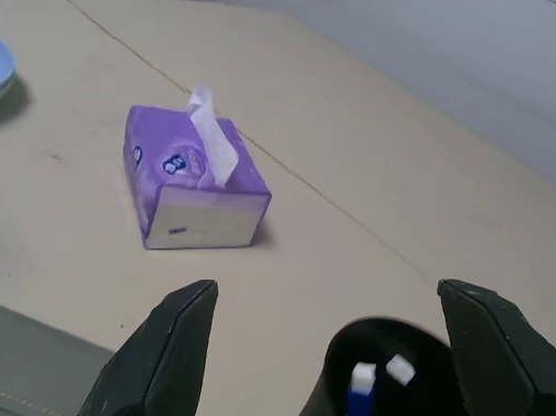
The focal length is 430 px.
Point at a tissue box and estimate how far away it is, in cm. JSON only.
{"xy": [184, 210], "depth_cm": 32.7}
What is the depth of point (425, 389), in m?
0.202
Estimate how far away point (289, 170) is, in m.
0.523
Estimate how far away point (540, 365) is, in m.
0.084
